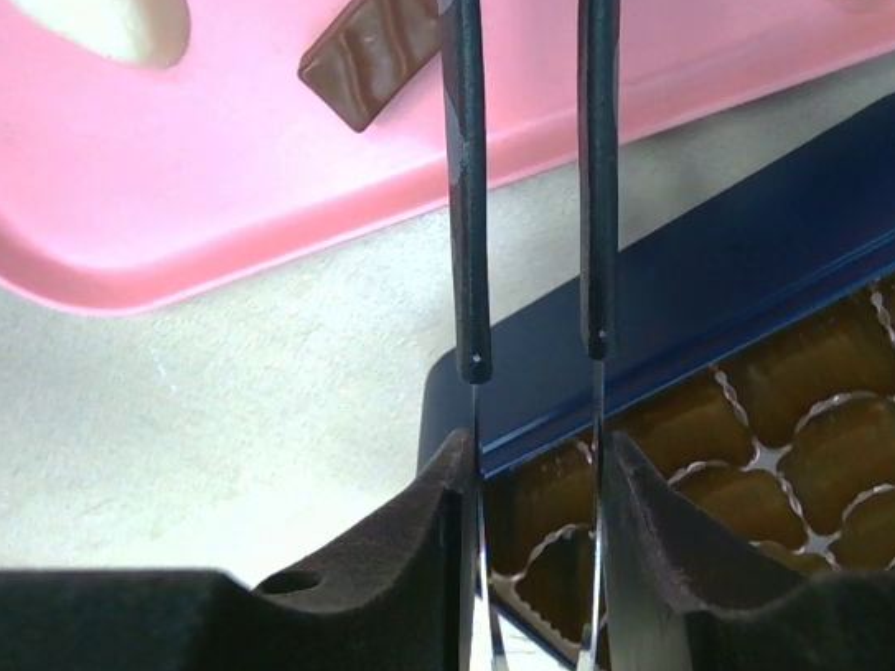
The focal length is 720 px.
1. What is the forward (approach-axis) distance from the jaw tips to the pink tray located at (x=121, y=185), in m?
It's 0.071 m.
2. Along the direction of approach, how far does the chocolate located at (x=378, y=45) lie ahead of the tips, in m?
0.071 m forward.
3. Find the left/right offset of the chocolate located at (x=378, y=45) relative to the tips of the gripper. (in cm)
It's 3.6 cm left.
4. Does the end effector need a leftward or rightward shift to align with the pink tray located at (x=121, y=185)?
Left, no doubt.
